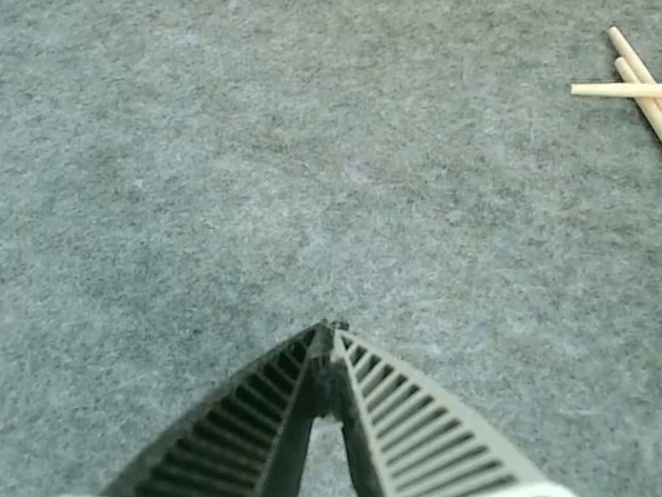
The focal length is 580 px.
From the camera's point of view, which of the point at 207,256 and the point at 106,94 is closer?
the point at 207,256

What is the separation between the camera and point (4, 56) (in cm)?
29.3

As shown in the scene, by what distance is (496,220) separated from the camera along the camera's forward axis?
0.731 ft

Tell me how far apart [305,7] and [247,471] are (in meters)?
0.253

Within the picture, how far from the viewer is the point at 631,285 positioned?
20.5 cm

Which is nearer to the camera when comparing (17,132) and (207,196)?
(207,196)

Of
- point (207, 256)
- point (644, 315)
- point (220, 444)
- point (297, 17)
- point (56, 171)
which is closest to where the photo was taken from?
point (220, 444)

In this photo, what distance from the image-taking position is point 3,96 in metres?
0.280

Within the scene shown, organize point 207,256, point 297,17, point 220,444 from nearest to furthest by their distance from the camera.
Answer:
point 220,444, point 207,256, point 297,17

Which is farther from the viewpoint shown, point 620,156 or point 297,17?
point 297,17

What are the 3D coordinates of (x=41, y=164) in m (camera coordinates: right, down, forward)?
(-0.124, -0.036, 0.259)

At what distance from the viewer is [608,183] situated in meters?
0.225

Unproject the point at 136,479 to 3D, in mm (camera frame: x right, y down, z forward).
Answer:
(-27, 32, 84)

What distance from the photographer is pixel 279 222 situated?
23.3 cm

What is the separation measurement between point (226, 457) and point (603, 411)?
143mm

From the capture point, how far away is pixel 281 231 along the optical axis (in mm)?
231

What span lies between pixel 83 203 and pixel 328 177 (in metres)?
0.102

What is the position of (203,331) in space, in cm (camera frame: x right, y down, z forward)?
(-4.6, 3.0, 21.5)

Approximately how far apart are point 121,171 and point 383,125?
113mm

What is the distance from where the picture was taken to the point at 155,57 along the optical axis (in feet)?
0.931

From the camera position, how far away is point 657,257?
209 mm

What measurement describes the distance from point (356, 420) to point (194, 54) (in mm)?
229
